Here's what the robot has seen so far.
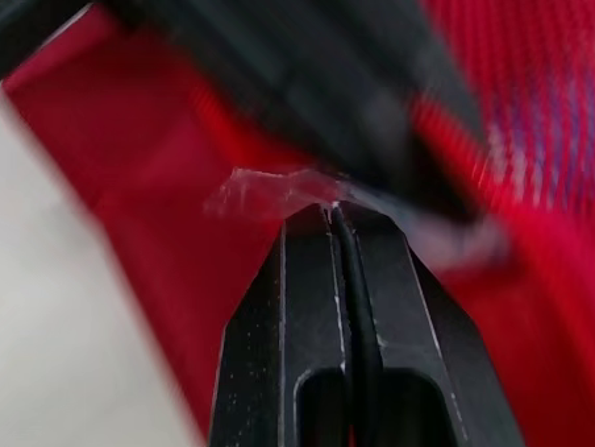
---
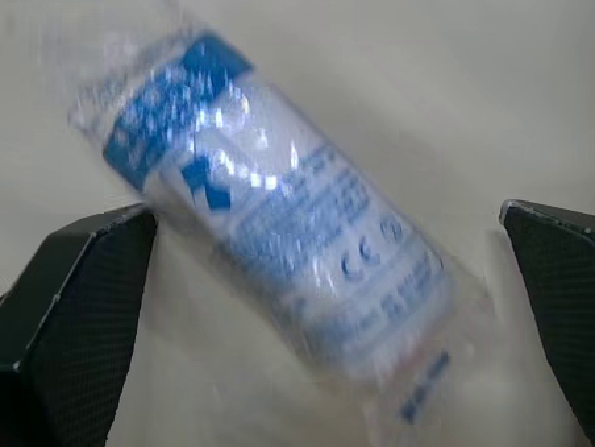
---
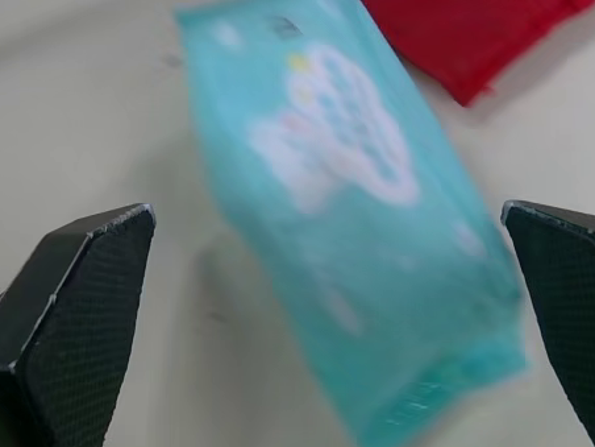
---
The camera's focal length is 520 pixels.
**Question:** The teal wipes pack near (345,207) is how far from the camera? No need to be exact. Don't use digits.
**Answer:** ninety-seven millimetres

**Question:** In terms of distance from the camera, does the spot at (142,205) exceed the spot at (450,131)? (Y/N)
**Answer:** N

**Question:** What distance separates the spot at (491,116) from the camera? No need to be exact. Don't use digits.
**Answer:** one hundred twenty-nine millimetres

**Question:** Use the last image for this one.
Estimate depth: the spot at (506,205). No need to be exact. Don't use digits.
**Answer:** one hundred three millimetres

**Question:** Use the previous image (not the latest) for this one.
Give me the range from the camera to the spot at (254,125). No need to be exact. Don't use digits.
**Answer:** eighty-six millimetres

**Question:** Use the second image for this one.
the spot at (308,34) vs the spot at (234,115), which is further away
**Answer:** the spot at (308,34)

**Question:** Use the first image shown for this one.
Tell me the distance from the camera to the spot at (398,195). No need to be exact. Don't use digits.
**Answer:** eighty-six millimetres

